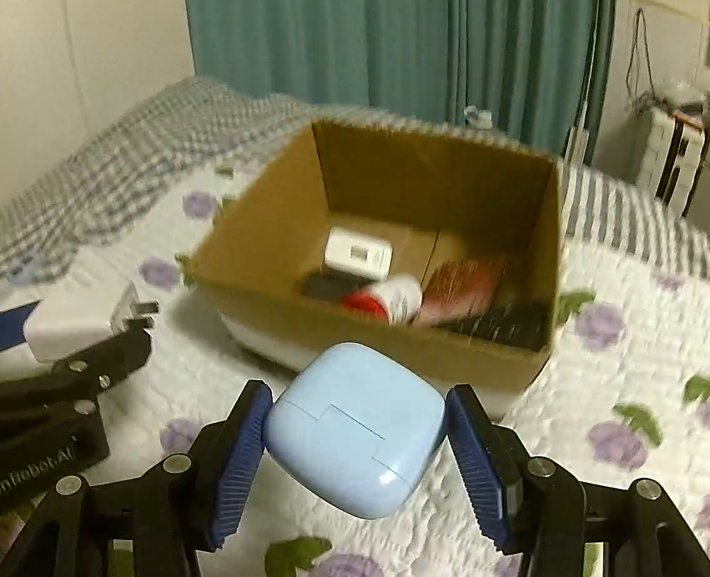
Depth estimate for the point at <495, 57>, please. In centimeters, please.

That's 178.4 centimeters.

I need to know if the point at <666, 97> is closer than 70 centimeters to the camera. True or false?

false

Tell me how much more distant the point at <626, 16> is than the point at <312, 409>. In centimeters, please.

It's 106.0 centimeters farther away.

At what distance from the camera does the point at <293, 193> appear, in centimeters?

I'd estimate 32.6 centimeters.

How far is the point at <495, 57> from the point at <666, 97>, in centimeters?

I get 98.6 centimeters.

